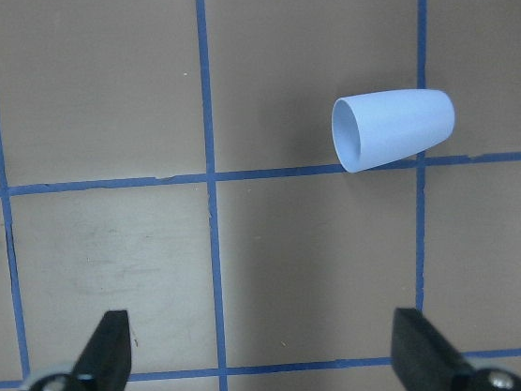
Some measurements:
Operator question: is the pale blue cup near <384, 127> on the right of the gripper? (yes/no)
Yes.
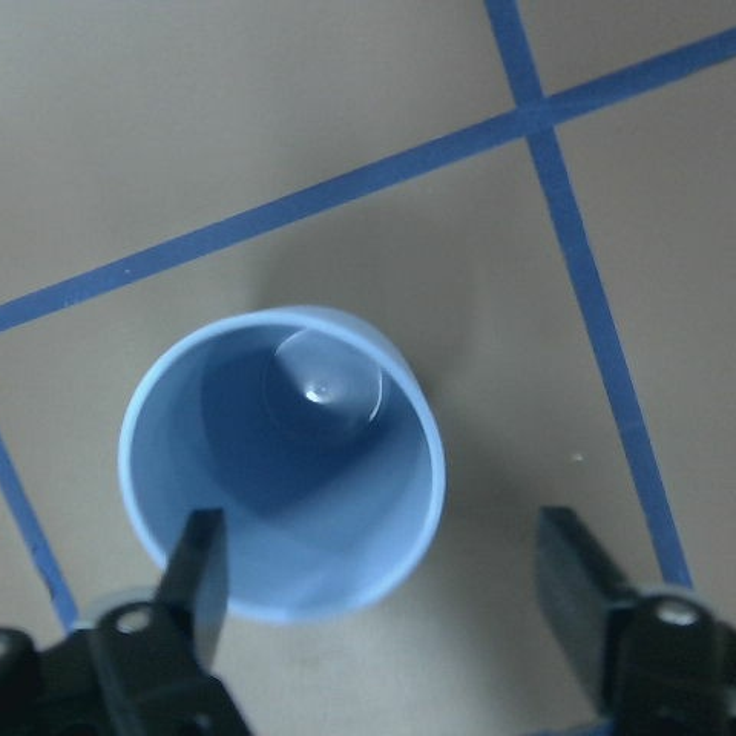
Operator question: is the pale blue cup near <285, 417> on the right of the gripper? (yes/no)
No.
